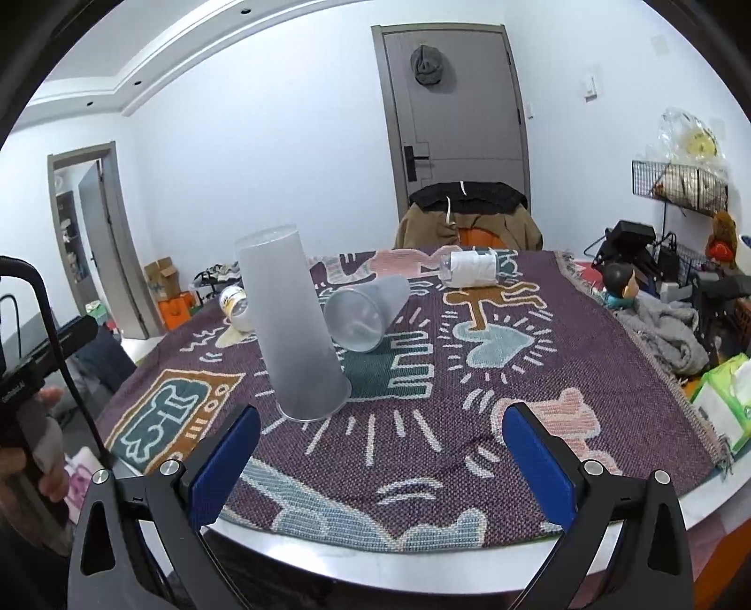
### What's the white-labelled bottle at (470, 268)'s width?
roughly 65 millimetres

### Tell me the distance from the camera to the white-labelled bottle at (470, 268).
roughly 476 millimetres

